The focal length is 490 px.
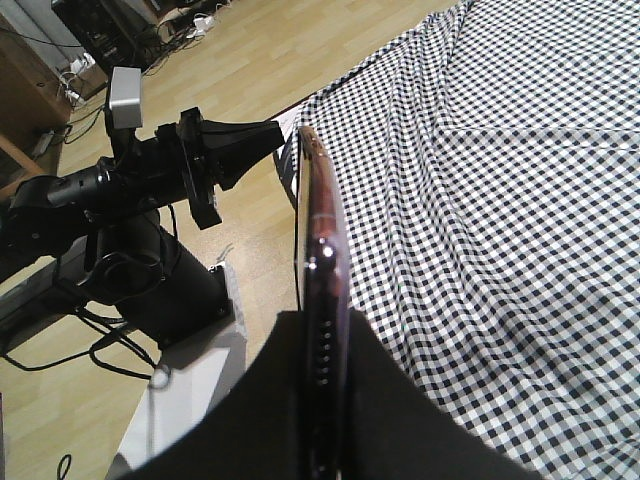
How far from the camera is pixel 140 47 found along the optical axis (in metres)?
3.41

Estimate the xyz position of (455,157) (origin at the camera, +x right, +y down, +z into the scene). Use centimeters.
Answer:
(25.7, -13.3, 95.1)

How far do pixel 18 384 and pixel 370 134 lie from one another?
66.10 inches

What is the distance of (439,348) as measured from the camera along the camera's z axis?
0.72 metres

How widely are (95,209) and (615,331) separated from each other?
62.7 cm

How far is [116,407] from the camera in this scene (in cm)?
160.5

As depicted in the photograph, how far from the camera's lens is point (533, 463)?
58.4 centimetres

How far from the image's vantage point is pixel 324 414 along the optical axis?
9.9 cm

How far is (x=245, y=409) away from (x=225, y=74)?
2.99 metres

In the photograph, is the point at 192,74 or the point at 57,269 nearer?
the point at 57,269

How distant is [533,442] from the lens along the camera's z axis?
597 mm

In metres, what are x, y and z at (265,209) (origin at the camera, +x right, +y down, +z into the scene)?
(-0.218, -0.066, 1.926)

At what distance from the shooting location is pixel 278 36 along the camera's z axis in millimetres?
2908

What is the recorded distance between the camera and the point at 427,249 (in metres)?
0.84

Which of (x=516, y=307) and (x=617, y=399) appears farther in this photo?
(x=516, y=307)

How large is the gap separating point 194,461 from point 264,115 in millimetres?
2417

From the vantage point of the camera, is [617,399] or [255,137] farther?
[617,399]

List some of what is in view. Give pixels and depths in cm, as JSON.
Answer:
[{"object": "phone", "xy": [320, 230], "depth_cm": 10.6}]
